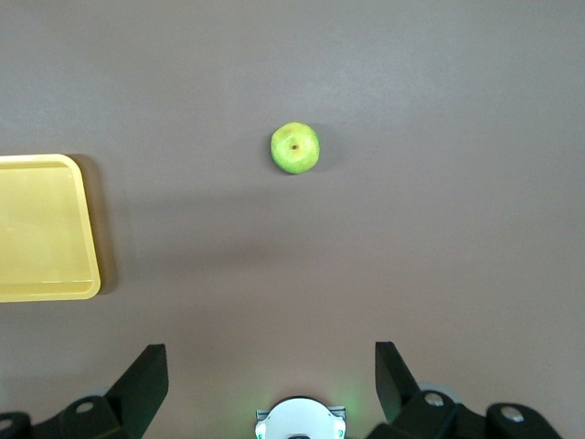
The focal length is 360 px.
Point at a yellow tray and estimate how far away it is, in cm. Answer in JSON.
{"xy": [47, 251], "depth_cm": 64.8}
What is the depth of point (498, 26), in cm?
55.0
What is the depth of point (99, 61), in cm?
57.1
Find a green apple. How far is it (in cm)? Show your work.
Position in the image: (295, 148)
Edges: (295, 122), (295, 173)
Apparent size = 173 - 122 = 51 px
Actual size: about 7.8 cm
Depth = focal length * actual size / apparent size = 360 * 7.8 / 51 = 55.1 cm
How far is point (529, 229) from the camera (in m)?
0.629
